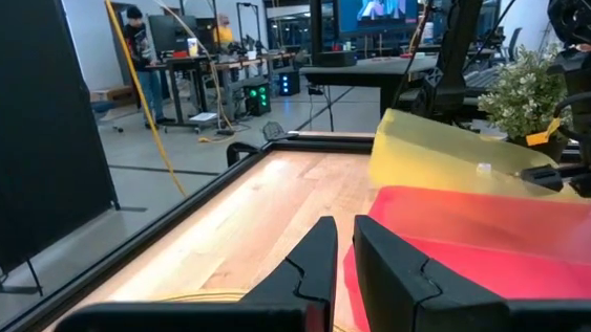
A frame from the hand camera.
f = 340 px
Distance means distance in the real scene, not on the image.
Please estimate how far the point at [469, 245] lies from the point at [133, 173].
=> approx. 3.064 m
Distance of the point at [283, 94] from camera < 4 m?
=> no
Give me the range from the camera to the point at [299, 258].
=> approx. 0.075 m
